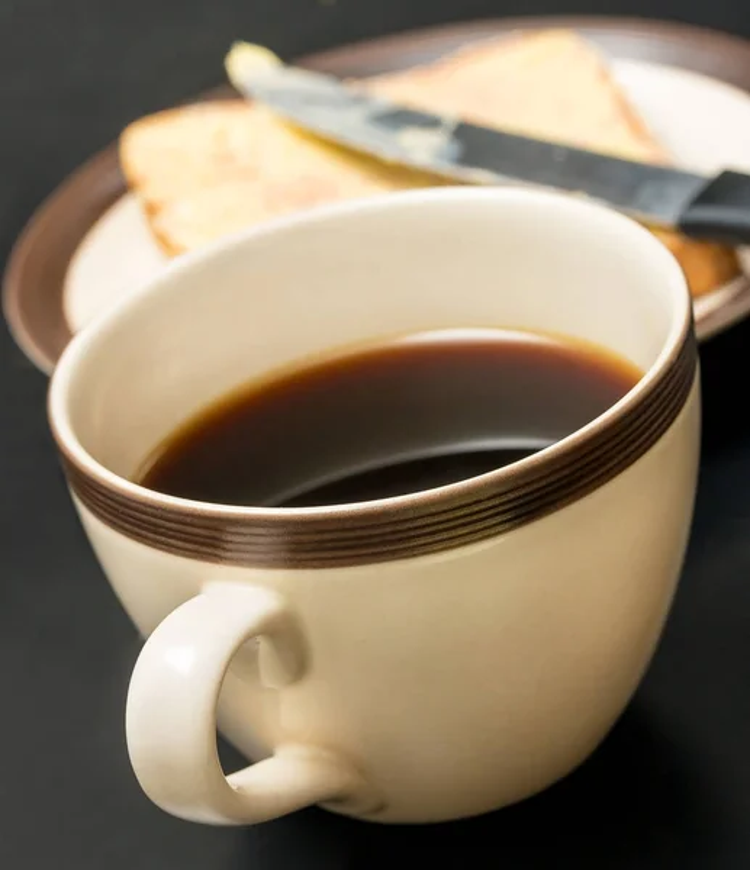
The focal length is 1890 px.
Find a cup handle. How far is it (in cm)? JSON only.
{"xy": [193, 715], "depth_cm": 22.6}
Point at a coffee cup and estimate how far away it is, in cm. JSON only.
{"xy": [398, 580], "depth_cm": 23.1}
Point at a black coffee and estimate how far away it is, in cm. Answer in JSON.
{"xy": [388, 418], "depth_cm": 30.7}
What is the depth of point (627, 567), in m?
0.25
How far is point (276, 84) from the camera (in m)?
0.46
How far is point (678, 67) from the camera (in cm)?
44.6
